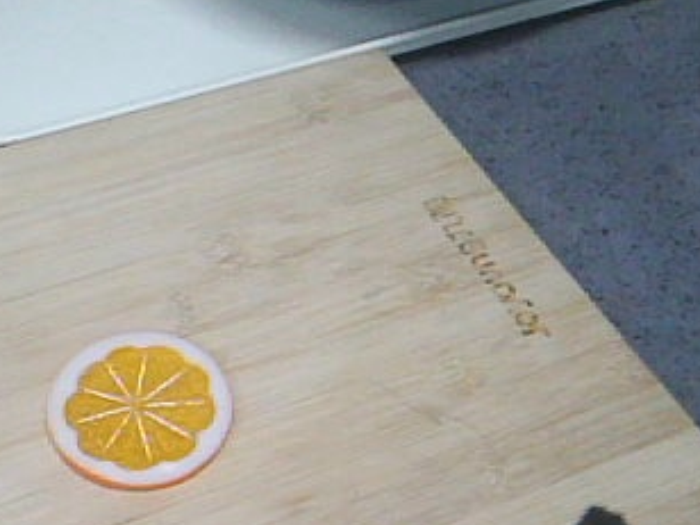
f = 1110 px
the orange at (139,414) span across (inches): 2.2
